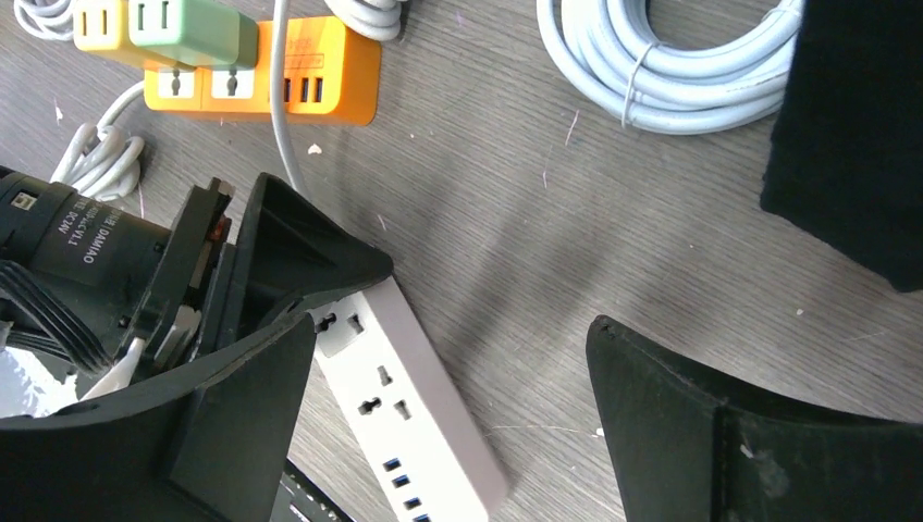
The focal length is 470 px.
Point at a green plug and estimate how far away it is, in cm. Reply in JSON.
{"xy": [197, 32], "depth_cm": 22.3}
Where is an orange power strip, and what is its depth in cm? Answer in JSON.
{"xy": [331, 54], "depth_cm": 23.5}
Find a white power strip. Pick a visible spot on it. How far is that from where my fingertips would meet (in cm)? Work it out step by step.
Where the fingertips would meet: at (446, 323), depth ≈ 14.9 cm
White power strip: at (428, 451), depth ≈ 23.1 cm
Forward = object depth − fingertip depth = 23.1 − 14.9 = 8.2 cm
Right of the fingertips ≈ -1.0 cm
Down from the fingertips ≈ 7.3 cm
Straight-line distance = √(forward² + right² + down²) = √(8.2² + (-1.0)² + 7.3²) = 11.0 cm
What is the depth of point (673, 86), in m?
0.163
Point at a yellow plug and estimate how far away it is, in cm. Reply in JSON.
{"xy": [90, 35], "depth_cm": 24.3}
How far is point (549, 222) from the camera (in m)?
0.228
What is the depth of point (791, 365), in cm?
19.1
